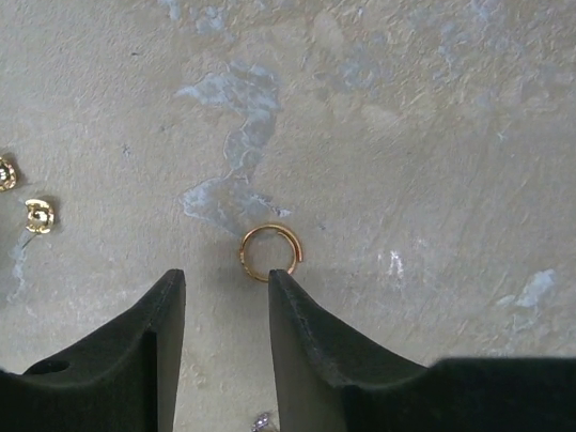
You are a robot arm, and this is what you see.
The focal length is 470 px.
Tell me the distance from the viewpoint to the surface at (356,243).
167 millimetres
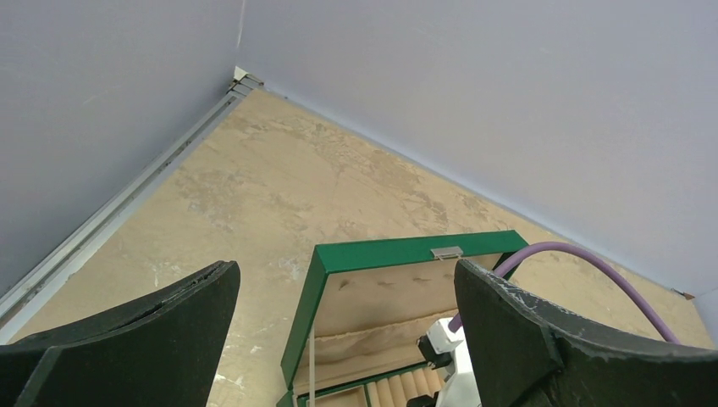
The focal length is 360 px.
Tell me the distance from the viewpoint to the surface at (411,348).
434 millimetres
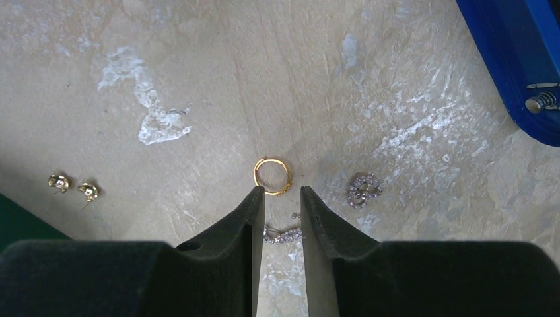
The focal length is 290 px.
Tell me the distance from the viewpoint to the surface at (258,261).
115 millimetres
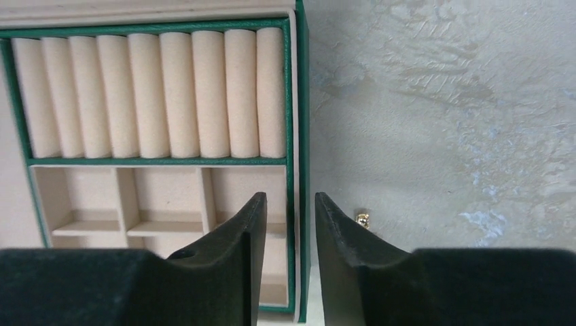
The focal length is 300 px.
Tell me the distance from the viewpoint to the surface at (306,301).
166 millimetres
